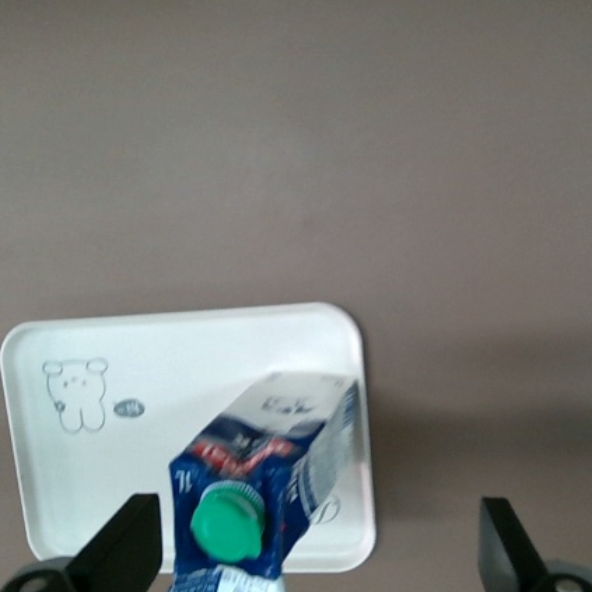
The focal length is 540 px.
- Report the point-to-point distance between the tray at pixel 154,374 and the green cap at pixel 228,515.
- 9.6 in
